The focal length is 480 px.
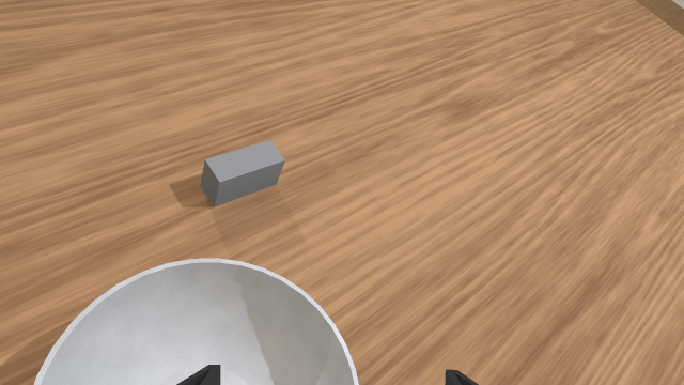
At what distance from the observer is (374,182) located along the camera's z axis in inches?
18.46

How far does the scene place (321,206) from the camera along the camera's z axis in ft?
1.408

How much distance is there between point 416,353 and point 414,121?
0.271 metres

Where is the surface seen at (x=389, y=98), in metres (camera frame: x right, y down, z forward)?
(0.055, -0.109, 0.557)

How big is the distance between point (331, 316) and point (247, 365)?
76mm

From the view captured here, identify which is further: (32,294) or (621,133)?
(621,133)

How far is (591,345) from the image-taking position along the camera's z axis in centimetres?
43.6

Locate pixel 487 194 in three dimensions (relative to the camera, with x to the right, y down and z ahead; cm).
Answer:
(15.7, 0.2, 51.4)

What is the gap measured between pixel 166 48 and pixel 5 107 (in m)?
0.156

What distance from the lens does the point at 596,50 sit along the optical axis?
32.82 inches

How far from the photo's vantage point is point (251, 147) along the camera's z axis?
15.70 inches

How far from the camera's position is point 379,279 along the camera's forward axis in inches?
15.89

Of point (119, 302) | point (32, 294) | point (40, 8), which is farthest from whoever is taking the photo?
point (40, 8)

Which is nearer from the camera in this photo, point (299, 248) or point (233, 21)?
point (299, 248)

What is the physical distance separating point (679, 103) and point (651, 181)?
27.8 cm

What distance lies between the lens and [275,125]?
0.470 meters

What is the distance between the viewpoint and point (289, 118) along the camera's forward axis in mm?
483
